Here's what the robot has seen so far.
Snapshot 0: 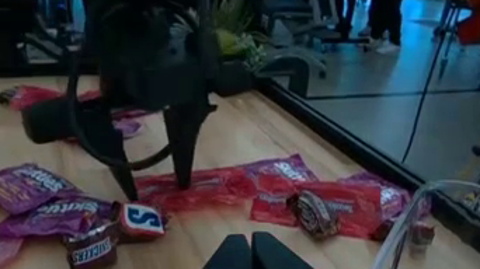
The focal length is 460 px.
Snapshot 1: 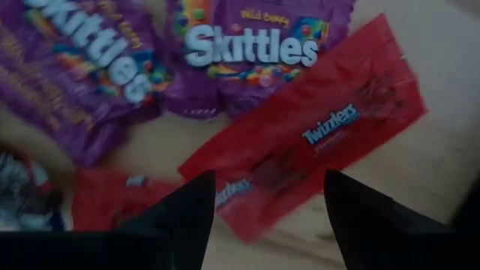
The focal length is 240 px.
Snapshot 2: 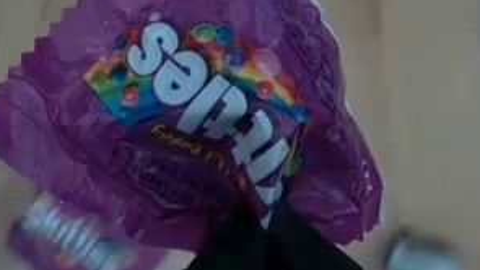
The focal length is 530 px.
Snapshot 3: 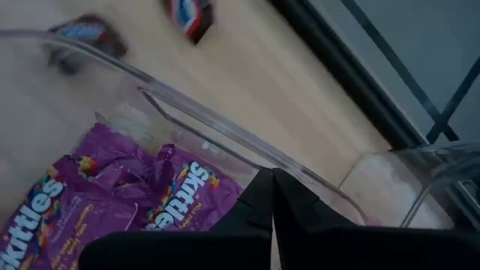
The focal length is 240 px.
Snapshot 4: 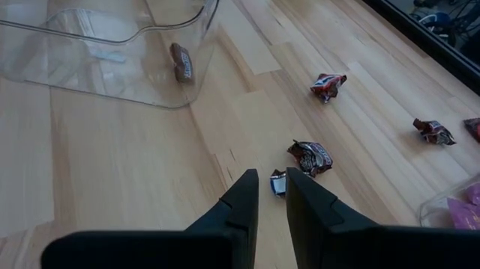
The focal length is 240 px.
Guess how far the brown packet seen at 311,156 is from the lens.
I'd say 23.0 cm.
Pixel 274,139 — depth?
About 26.2 cm from the camera.
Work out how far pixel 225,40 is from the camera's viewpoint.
Approximately 34.9 cm.
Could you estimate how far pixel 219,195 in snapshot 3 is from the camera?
17.1 cm or so.
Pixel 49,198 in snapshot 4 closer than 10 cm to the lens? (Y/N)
N.
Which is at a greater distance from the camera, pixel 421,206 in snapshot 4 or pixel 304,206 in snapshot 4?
That would be pixel 421,206 in snapshot 4.
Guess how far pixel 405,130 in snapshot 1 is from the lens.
It's roughly 11.8 cm from the lens.
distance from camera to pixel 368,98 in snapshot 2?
It's 28.9 cm away.
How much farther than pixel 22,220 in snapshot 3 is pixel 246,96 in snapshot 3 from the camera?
Pixel 246,96 in snapshot 3 sits 6.3 cm further back.
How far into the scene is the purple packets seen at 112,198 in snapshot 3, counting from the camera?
It's roughly 15.4 cm from the lens.
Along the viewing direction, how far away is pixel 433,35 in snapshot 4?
Roughly 38.5 cm from the viewpoint.
